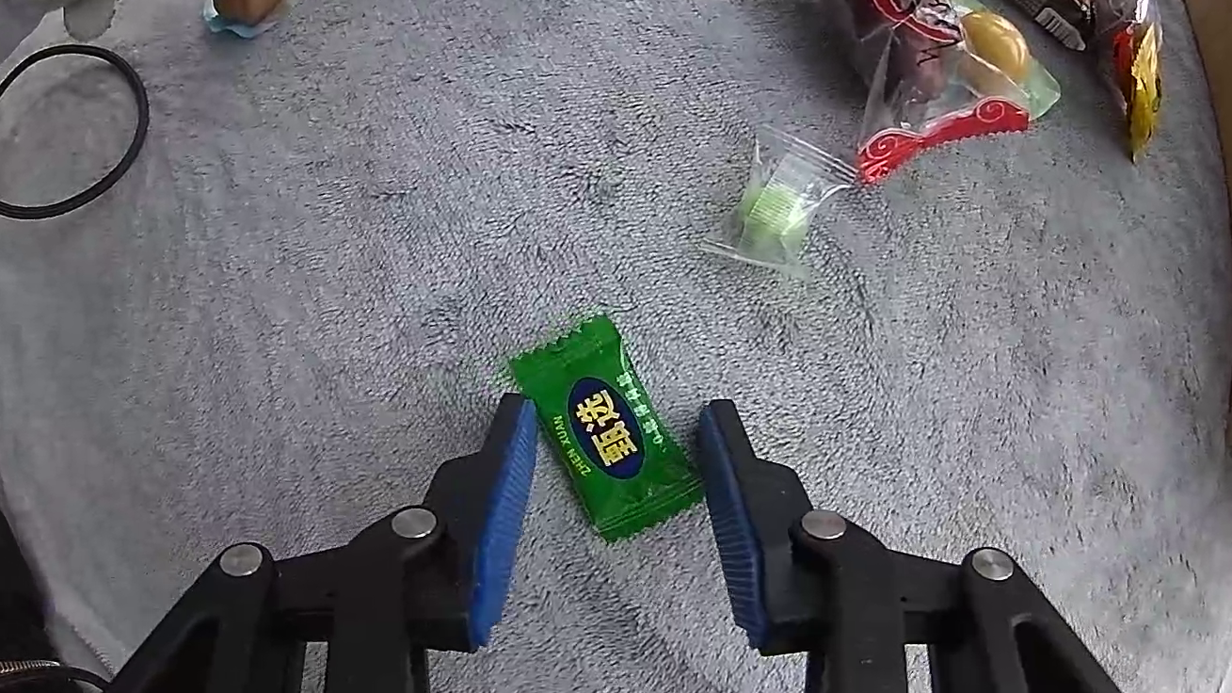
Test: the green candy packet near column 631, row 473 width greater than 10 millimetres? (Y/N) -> Y
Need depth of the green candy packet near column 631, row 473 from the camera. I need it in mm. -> 120
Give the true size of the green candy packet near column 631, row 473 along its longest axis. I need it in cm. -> 4.7
